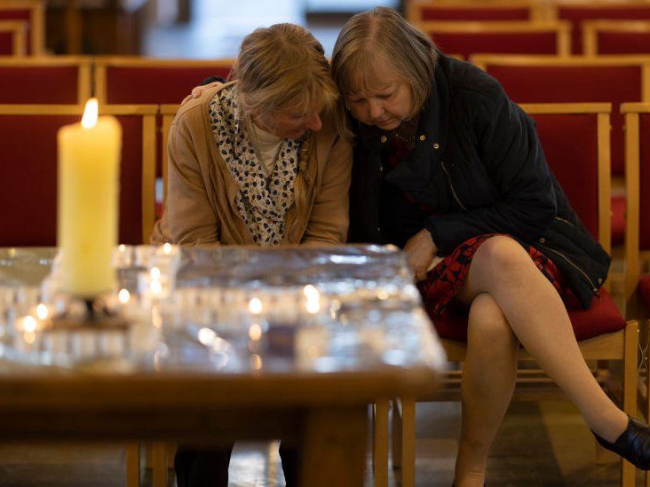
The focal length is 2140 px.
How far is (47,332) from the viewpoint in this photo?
6.35 ft

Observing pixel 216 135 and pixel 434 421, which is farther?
pixel 434 421

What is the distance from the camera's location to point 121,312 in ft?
6.78

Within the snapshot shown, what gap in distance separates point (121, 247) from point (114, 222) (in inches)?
22.0

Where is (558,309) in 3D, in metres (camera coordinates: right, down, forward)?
(0.41, 0.12, 3.75)

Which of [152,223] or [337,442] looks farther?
[152,223]

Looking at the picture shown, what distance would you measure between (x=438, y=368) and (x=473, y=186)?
233 cm

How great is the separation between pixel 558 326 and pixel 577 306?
0.37 meters

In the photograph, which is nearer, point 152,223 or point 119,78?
point 152,223

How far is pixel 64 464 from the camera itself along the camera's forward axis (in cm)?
474

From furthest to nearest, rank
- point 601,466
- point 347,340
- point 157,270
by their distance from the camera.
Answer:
point 601,466 > point 157,270 > point 347,340

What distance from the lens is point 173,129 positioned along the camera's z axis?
13.0 feet

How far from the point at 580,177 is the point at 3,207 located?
128 centimetres

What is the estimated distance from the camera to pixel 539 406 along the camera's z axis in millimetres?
5500

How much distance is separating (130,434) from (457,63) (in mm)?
2321

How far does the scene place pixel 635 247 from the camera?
4705mm

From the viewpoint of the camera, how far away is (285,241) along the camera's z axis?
3998mm

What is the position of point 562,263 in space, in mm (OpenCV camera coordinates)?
(453, 37, 4068)

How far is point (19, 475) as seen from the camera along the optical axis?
462 cm

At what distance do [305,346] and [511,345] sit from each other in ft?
6.56

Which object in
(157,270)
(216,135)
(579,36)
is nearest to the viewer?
(157,270)

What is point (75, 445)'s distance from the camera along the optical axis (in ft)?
6.45

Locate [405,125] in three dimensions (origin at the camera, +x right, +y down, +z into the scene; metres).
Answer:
(0.15, -0.22, 4.01)
